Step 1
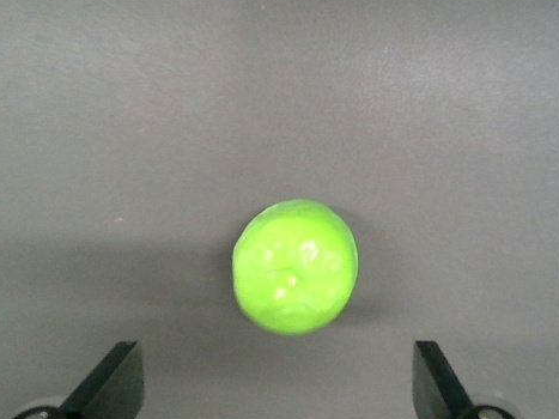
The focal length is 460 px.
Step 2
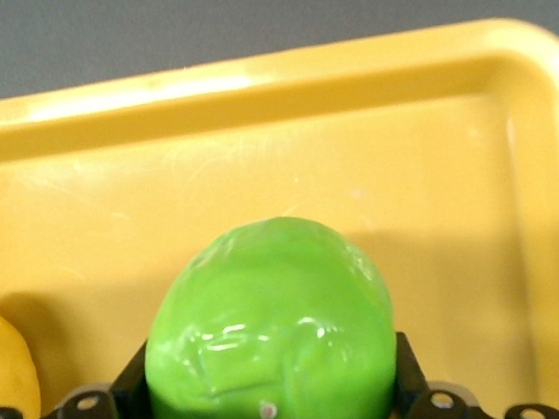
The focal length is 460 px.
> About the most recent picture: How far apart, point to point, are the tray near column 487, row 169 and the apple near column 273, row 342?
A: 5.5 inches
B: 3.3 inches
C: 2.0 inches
A: 5.5 inches
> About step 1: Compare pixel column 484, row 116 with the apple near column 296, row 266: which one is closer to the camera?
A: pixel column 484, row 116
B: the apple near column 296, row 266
B: the apple near column 296, row 266
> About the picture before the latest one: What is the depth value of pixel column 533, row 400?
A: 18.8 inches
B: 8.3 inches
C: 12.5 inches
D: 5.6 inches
C: 12.5 inches
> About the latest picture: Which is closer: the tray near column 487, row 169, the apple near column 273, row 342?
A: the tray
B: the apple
B: the apple
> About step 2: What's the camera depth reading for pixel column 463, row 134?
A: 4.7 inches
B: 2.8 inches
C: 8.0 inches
C: 8.0 inches
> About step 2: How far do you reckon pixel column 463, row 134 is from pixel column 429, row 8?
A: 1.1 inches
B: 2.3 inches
B: 2.3 inches
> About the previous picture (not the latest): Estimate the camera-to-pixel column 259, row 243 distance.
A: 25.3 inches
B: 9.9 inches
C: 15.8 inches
B: 9.9 inches
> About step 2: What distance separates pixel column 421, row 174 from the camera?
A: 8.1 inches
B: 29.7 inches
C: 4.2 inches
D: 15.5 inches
A: 8.1 inches
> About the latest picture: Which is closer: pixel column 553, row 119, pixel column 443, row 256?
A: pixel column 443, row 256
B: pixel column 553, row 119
B: pixel column 553, row 119
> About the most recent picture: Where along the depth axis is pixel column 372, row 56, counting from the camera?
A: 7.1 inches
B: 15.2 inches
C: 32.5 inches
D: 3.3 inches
A: 7.1 inches
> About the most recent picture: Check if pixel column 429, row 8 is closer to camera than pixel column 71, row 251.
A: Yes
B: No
A: Yes
